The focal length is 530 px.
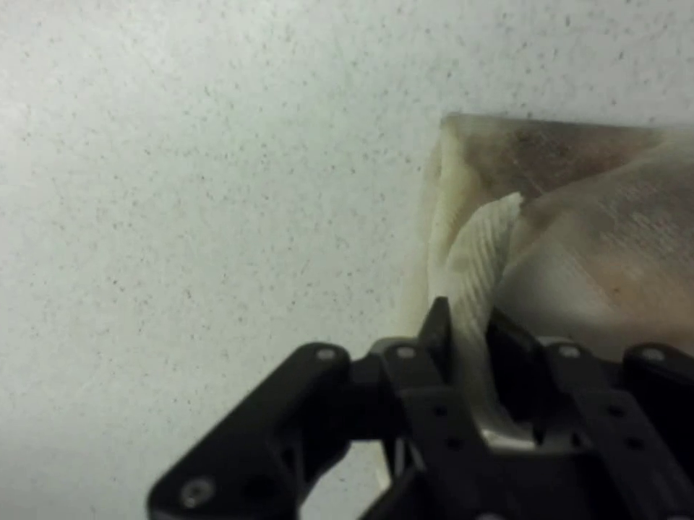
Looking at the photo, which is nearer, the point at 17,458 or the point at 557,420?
the point at 557,420

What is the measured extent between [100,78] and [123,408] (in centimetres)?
20.8

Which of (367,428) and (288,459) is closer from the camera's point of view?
(288,459)

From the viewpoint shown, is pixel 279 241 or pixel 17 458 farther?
pixel 17 458

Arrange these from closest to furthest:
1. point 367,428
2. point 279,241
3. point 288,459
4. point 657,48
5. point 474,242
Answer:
point 288,459 → point 367,428 → point 474,242 → point 657,48 → point 279,241

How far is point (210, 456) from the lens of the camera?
0.305 feet

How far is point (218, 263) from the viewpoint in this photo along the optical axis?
290 mm

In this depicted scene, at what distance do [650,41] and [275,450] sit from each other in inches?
7.84

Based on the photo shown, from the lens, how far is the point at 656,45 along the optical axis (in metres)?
0.20

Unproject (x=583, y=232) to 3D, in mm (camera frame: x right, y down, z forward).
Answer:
(92, -11, 205)

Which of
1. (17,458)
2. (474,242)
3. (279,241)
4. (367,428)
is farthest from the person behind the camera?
(17,458)

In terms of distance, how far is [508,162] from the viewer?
0.718ft

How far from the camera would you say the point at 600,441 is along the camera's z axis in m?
0.09

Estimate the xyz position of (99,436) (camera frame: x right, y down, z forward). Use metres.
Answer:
(-0.172, 0.123, 0.372)

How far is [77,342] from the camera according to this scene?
1.138 ft

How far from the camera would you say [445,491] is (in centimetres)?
7.7

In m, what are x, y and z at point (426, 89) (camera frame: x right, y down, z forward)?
(0.034, -0.073, 0.226)

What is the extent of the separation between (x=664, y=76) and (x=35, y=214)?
1.092 ft

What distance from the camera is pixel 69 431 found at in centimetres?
38.0

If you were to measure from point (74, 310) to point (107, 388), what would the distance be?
0.06 metres

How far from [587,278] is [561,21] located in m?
0.10

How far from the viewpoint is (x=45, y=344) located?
357 mm

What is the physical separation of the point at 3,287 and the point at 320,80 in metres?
0.26
